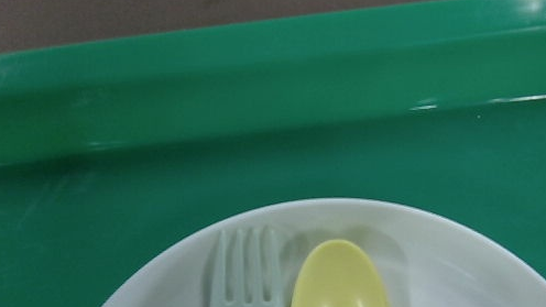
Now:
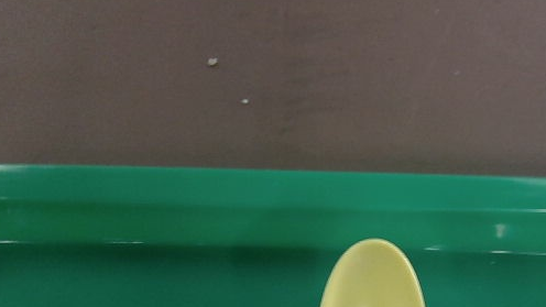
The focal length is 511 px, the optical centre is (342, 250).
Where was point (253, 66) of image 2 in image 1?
out of view
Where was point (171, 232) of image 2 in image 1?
[181, 120]
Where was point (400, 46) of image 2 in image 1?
out of view
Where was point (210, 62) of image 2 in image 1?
out of view
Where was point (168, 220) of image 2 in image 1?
[175, 100]
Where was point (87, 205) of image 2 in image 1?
[75, 94]
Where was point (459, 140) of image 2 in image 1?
out of view
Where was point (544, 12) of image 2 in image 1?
out of view
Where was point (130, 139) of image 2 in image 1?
[113, 31]
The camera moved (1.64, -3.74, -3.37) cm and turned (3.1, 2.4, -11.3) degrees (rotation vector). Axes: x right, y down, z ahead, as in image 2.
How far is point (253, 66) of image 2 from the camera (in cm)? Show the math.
Match in image 1: out of view, so can't triangulate
Estimated depth: about 22.8 cm
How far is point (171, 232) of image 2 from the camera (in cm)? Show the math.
Match in image 1: (181, 120)
Lens distortion: small
With the camera's turn undone = (181, 120) rotated by (-3.1, -2.4, 11.3) degrees = (186, 116)
Parallax in y = 116 - 232 = -116 px
Pixels from centre = 116 - 250 = -134 px
Depth = (focal length * move down - pixels from centre * move ahead) / parallax = (511 * (-3.74) - (-134) * (-3.37)) / (-116) = (-1911.14 - 451.58) / (-116) = -2362.72 / (-116) = 20.4 cm
